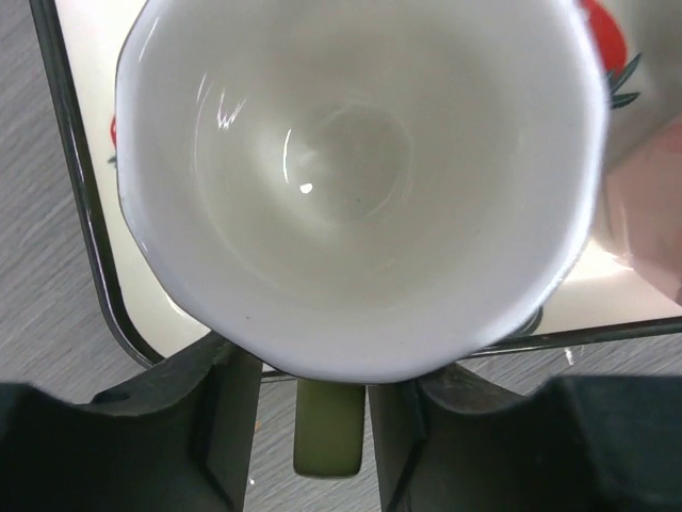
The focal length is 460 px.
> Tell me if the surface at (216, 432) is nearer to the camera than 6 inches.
yes
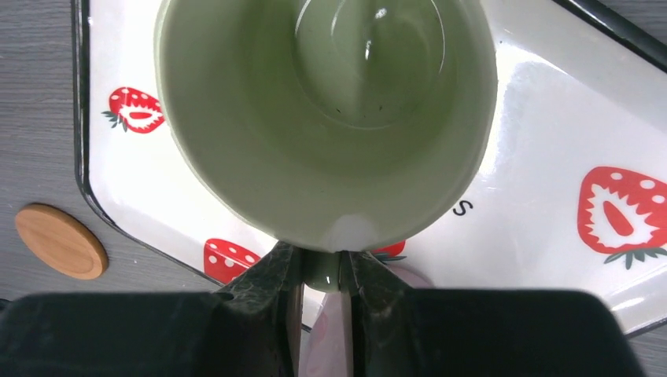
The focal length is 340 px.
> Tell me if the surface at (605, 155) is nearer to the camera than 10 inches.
yes
